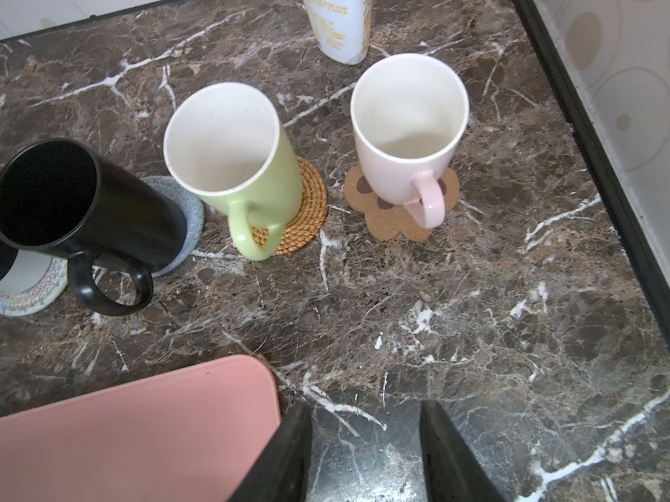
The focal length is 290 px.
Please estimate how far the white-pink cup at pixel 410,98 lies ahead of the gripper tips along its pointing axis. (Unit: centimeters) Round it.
20 cm
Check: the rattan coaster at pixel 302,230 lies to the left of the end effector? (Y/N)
Y
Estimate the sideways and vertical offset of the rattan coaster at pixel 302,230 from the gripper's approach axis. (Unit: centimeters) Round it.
left 7 cm and down 2 cm
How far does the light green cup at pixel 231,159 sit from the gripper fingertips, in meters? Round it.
0.24 m
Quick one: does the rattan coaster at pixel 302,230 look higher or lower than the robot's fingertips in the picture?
higher
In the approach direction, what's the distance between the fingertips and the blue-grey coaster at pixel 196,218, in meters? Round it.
0.22 m
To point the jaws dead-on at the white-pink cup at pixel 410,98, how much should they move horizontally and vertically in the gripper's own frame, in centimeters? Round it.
right 3 cm and up 9 cm
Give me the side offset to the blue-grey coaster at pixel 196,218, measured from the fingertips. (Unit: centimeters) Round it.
left 18 cm
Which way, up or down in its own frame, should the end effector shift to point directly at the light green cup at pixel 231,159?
up
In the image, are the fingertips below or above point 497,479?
above
